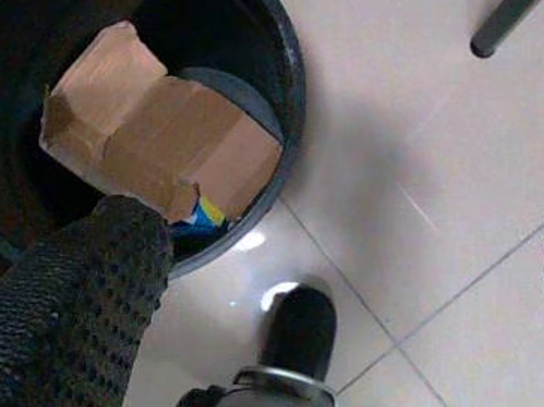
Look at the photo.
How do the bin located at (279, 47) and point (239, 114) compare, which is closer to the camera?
The bin located at (279, 47)
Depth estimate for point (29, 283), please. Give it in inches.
2.9 inches
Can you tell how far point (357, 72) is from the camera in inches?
24.5 inches
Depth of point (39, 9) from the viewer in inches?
18.4 inches
